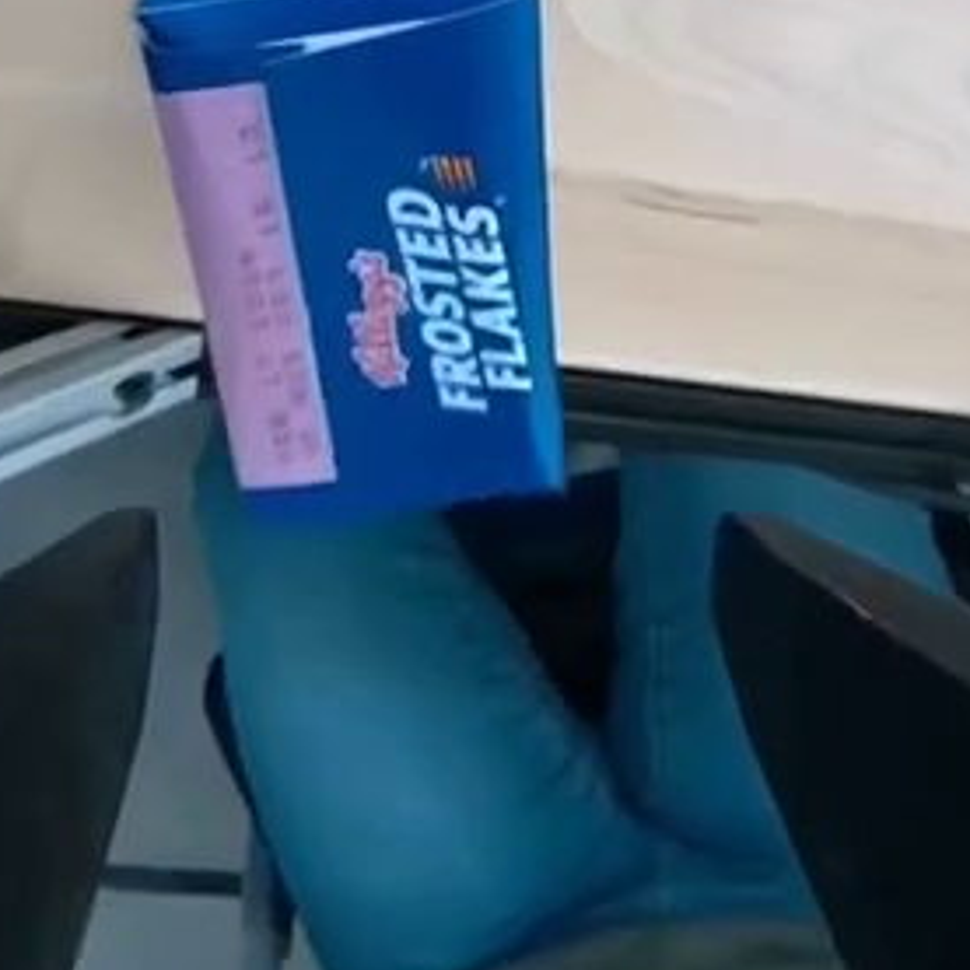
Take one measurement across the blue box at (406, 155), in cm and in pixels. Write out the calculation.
Physical size: about 4.1 cm
Endpoints: (175, 191), (542, 134)
Size in the image = sqrt((542 - 175)^2 + (191 - 134)^2) = 371 px
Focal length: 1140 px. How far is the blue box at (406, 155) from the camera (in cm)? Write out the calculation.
Distance from the camera = focal length * physical size / size in the image = 1140 * 4.1 / 371 = 12.6 cm
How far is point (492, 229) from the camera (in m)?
0.130
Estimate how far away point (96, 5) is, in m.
0.239
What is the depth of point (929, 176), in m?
0.267
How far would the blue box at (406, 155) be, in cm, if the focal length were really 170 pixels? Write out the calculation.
Distance from the camera = focal length * physical size / size in the image = 170 * 4.1 / 371 = 1.9 cm
